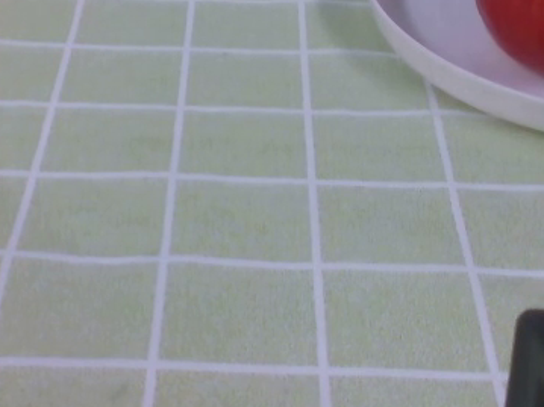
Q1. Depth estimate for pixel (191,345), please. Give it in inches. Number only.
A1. 10.4

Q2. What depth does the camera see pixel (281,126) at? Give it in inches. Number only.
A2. 13.4

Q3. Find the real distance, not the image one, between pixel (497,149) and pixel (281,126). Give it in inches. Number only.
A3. 3.1

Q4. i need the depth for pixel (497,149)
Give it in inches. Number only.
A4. 13.1

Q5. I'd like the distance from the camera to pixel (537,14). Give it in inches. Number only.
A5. 12.8

